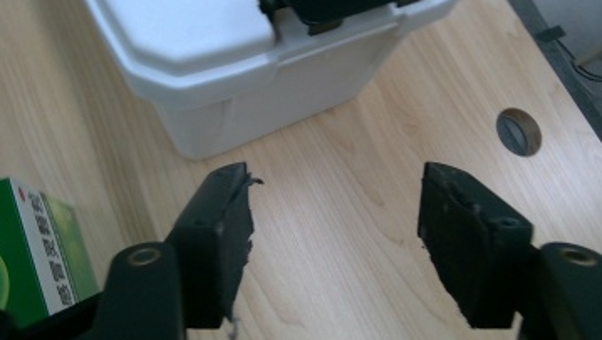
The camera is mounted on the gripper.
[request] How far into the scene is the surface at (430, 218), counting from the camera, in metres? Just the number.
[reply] 0.091
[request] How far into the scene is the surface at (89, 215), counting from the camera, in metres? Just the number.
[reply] 0.240
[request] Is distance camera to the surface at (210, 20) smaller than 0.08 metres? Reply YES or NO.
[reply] NO
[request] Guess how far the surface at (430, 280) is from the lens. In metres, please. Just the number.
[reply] 0.275
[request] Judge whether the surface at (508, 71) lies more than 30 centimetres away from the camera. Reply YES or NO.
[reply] YES
